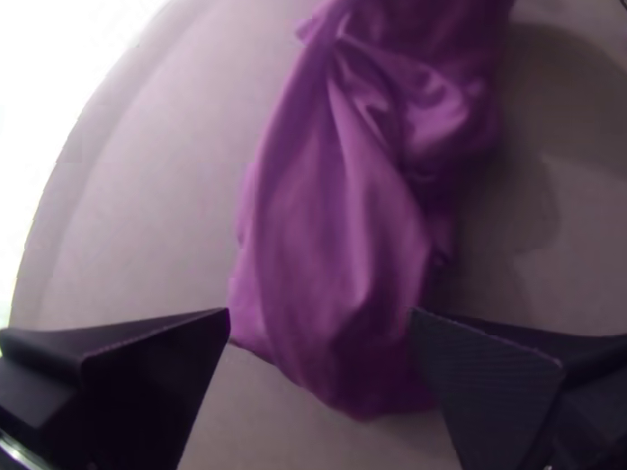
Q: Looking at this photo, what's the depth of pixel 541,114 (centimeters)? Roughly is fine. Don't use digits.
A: Eighteen centimetres.
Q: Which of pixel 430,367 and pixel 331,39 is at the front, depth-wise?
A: Pixel 430,367.
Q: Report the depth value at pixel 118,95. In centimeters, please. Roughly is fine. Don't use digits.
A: Thirty centimetres.
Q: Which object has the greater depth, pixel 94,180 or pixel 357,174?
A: Pixel 94,180.
